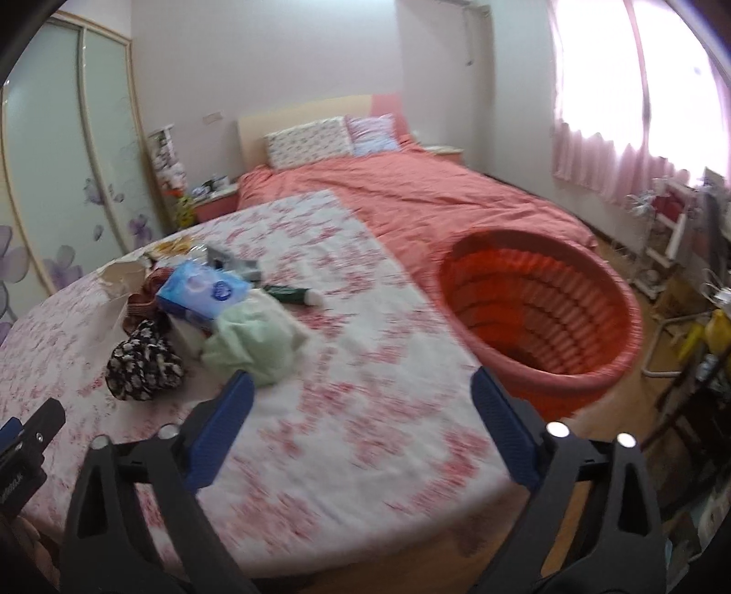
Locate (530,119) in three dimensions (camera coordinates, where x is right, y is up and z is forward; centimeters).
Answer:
(166.6, 179.0, 201.9)

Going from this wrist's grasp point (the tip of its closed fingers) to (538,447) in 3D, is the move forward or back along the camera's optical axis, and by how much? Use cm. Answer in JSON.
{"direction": "back", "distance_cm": 7.1}

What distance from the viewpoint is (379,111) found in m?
2.156

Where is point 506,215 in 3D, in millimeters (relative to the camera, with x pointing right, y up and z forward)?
(571, 333, 987)

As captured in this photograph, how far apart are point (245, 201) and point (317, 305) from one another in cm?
165.1

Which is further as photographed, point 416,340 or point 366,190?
point 366,190

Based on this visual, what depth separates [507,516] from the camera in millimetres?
136

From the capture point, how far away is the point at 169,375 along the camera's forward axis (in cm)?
17.7

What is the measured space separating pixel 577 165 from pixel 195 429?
9.198 ft

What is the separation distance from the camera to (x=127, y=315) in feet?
0.736

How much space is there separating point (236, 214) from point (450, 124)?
2.881 m

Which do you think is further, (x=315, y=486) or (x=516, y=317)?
(x=516, y=317)

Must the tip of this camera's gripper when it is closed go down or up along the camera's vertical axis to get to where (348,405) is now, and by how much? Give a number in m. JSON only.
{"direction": "down", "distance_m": 0.035}

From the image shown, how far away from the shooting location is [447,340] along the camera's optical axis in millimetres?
216

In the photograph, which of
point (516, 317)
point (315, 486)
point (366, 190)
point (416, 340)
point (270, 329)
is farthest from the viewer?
point (366, 190)

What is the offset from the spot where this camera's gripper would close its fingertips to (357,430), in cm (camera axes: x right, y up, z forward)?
(-0.5, -4.7, 3.5)

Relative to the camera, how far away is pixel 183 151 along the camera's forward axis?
185.1 cm

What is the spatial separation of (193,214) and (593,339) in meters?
2.621

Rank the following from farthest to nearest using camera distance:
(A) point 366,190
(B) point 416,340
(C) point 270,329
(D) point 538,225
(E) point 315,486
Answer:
(A) point 366,190, (D) point 538,225, (B) point 416,340, (C) point 270,329, (E) point 315,486

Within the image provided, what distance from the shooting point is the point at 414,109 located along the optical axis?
231.9 cm

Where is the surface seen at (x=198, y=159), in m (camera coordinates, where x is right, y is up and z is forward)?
(-1.470, 1.236, 1.949)

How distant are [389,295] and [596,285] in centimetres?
30.5

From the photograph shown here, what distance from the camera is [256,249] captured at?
0.377 meters

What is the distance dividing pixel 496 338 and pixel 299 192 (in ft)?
4.531

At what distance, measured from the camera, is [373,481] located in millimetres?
136

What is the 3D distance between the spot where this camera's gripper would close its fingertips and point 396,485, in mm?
72
